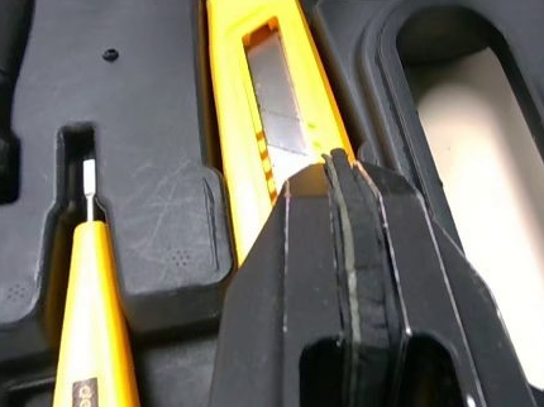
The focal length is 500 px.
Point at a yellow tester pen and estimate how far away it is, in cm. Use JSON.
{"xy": [276, 108], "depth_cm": 10.8}
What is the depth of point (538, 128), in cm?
10.6
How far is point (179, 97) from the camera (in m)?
0.11
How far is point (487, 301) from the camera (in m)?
0.06
